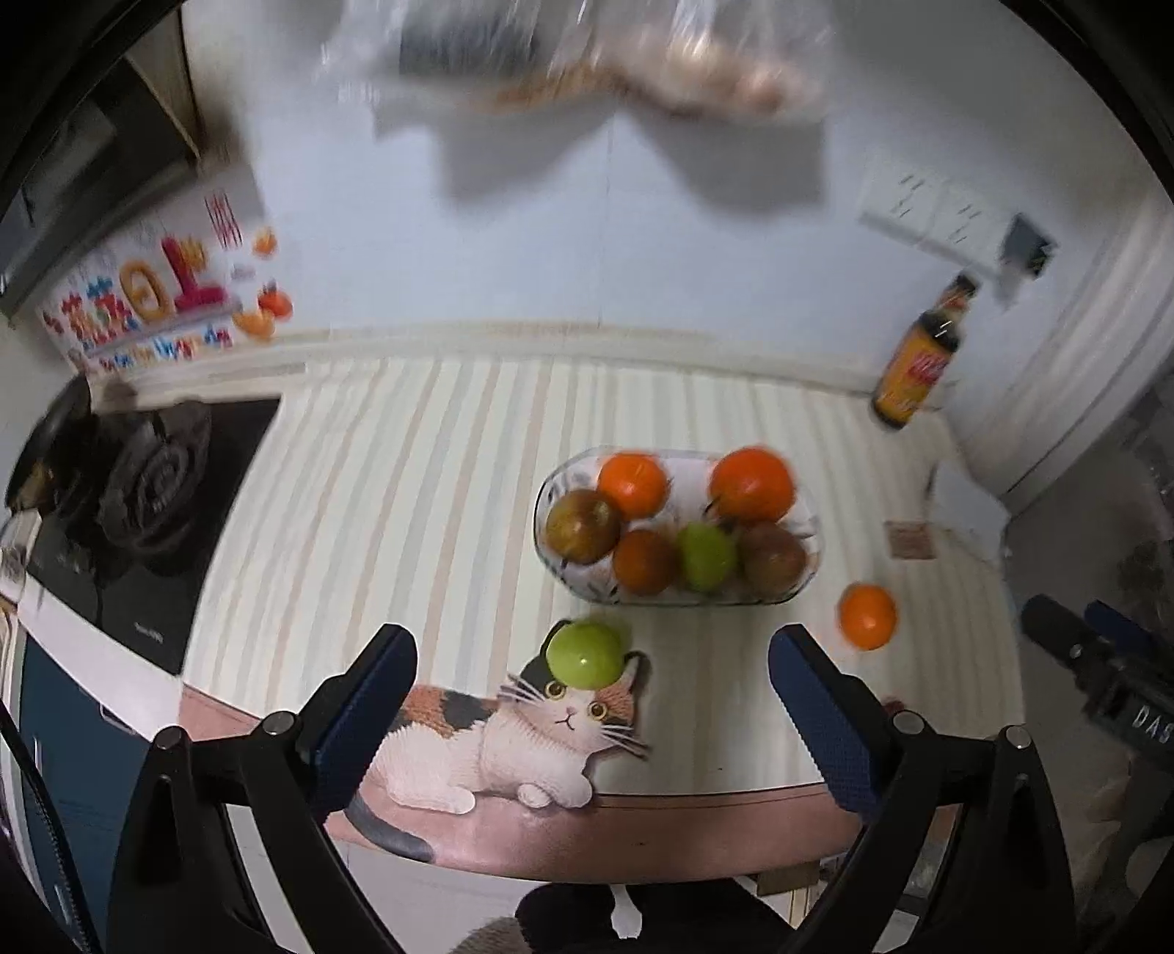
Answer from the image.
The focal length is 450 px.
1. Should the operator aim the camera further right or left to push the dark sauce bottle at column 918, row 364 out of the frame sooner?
Left.
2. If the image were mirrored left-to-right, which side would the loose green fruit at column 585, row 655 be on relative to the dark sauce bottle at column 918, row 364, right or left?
Right.
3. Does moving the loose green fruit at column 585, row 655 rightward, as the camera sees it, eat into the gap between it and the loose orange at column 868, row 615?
Yes.
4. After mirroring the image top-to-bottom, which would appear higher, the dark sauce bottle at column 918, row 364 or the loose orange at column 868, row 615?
The loose orange.
